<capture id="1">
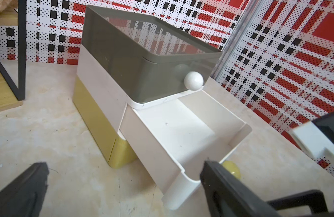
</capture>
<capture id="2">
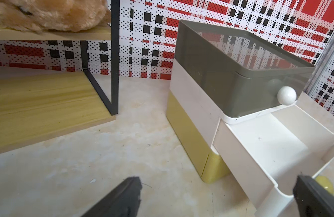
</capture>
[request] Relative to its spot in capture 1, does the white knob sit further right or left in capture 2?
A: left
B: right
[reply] B
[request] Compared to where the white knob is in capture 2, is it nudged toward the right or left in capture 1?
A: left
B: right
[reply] A
